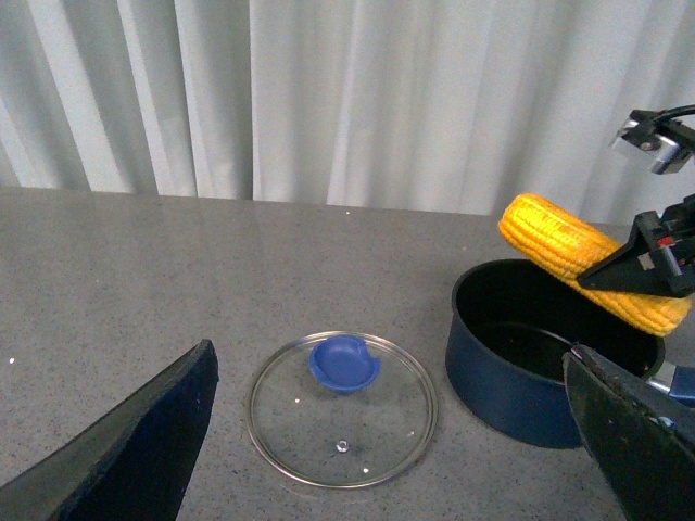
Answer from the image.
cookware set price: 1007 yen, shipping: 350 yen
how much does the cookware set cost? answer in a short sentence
the cookware set costs 1007 yen.
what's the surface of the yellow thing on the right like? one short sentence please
it's covered in rows of small bumpy kernels.
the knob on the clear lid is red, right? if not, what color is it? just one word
blue
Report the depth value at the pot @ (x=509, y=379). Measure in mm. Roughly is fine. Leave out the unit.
327
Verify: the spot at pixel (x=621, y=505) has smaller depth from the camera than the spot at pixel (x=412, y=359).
yes
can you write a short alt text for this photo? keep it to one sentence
a robot gripper holds a corn cob over an open pot, with a glass lid lying on the table.
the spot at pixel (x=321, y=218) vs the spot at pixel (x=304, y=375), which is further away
spot at pixel (x=321, y=218)
